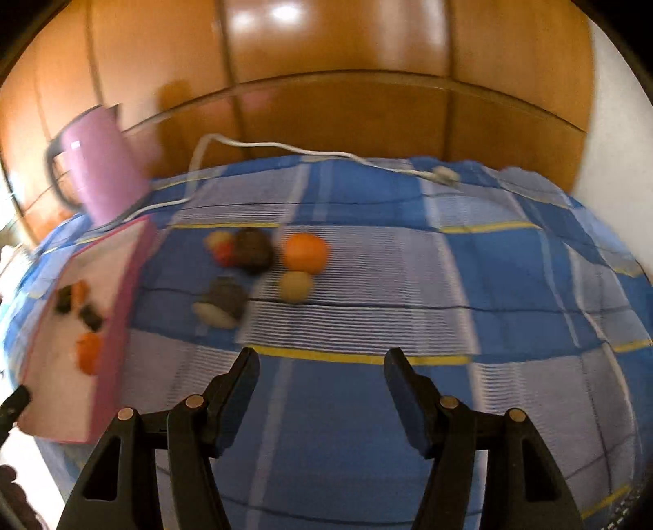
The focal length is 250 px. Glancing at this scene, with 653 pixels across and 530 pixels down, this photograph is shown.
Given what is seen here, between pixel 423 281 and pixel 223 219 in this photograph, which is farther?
pixel 223 219

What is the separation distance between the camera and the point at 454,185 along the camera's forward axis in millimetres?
303

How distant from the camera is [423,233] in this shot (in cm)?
25.4

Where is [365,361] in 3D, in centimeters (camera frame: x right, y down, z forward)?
(3.1, 5.3, 16.5)

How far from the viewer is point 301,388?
0.15 meters

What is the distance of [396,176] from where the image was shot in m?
0.30

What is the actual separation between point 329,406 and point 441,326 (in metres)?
0.10

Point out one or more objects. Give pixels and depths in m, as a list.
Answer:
- pale round fruit (295, 286): 0.195 m
- dark fruit (252, 249): 0.216 m

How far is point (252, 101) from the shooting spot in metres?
0.36

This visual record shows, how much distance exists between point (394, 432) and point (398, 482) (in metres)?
0.03

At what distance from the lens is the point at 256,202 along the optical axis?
1.059 feet

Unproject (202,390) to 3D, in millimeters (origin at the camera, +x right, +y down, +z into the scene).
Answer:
(-85, 76, 154)

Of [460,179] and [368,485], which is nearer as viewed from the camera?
[368,485]

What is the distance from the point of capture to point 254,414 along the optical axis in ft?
0.47

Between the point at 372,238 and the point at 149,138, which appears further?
the point at 149,138

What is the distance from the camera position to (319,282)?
220 mm

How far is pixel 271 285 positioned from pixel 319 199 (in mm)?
150

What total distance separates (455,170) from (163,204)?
1.689ft
